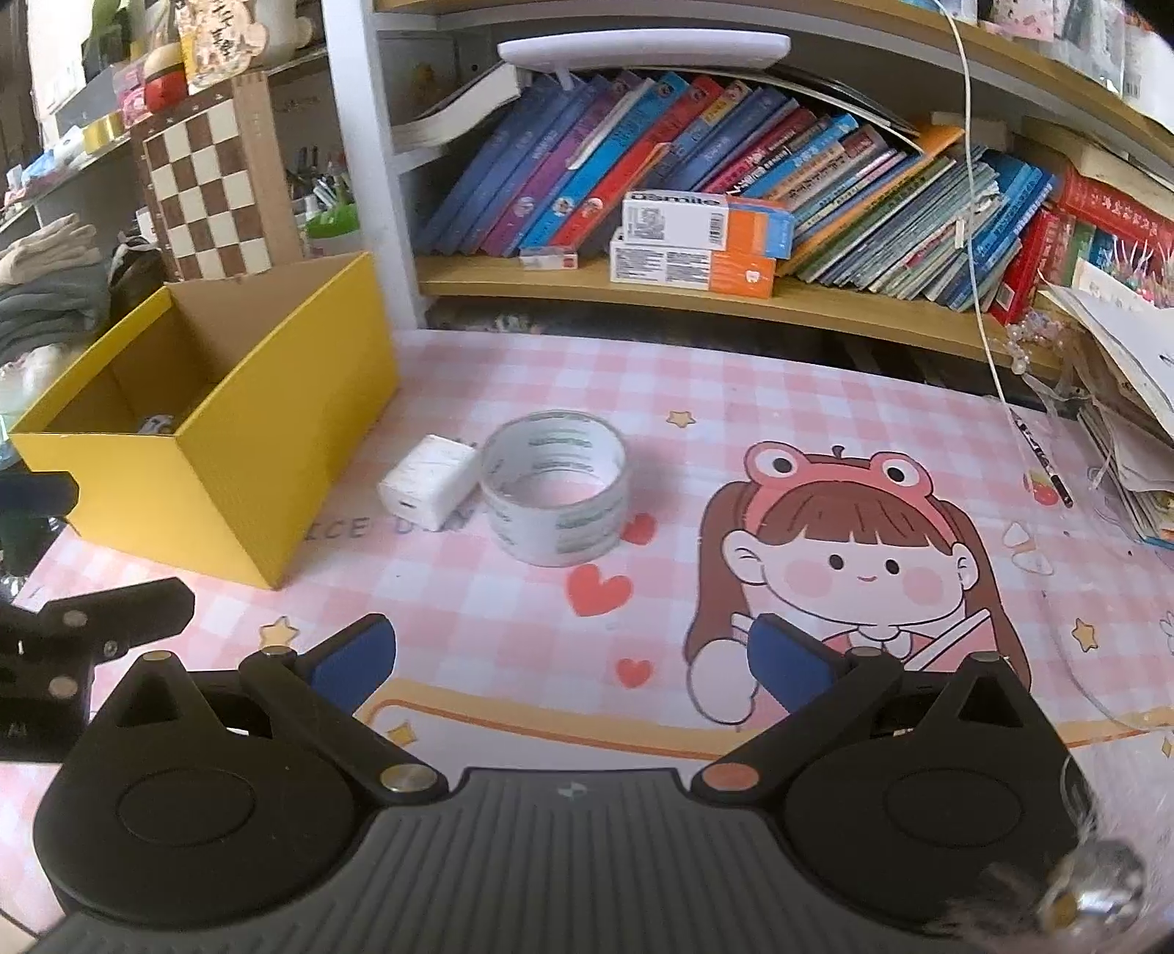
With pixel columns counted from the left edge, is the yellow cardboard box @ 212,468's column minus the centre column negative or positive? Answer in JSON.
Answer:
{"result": "negative"}
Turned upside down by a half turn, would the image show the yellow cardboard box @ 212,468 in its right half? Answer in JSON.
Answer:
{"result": "yes"}
